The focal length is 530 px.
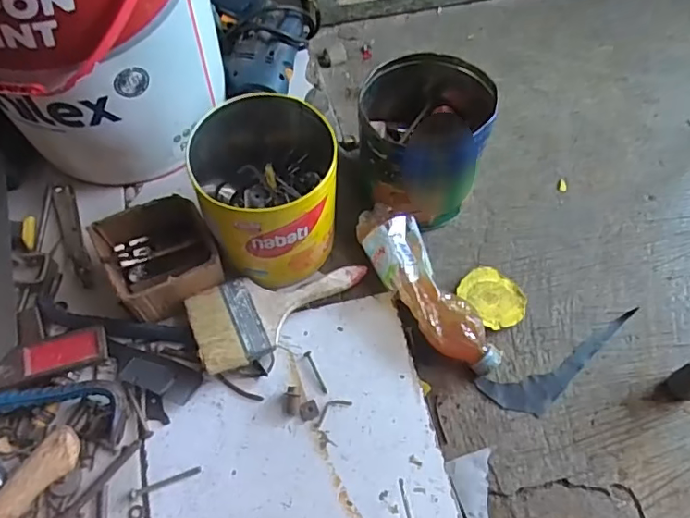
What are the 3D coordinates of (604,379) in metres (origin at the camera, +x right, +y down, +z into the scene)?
(0.284, 0.132, 0.585)

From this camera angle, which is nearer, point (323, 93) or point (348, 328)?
point (348, 328)

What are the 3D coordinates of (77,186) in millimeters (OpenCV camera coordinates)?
(-343, -93, 683)

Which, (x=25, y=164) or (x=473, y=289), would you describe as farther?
(x=25, y=164)

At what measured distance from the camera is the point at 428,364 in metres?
0.601

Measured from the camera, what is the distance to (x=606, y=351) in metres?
0.600

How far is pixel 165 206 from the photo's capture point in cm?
58.9

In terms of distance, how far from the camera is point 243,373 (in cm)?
56.9

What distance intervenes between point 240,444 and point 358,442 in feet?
0.390

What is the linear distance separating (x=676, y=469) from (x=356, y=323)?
0.358m

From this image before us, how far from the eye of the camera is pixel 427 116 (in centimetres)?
65.9

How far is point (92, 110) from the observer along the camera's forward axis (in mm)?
564

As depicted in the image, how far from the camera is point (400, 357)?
585 mm

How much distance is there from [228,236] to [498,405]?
1.105 feet

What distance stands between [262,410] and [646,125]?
647 mm

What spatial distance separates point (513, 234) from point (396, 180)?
178 mm

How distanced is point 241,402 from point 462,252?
0.319m

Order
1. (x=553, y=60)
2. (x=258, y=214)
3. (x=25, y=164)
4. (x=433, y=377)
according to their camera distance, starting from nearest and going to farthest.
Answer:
(x=258, y=214)
(x=433, y=377)
(x=25, y=164)
(x=553, y=60)

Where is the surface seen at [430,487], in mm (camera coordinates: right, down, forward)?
(84, 225, 523)

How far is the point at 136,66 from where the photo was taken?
544 millimetres

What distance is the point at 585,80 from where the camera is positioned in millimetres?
789

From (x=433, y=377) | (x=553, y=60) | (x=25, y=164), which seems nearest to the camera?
(x=433, y=377)
